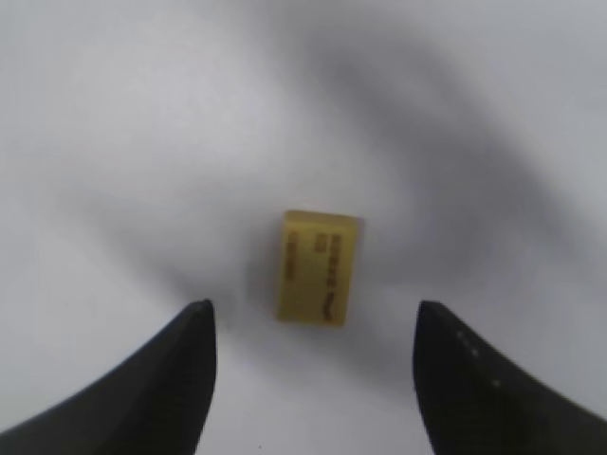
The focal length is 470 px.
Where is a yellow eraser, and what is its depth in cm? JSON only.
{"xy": [319, 241], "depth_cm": 13.7}
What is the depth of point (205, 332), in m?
0.108
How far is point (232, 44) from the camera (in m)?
0.131
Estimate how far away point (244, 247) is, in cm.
14.7
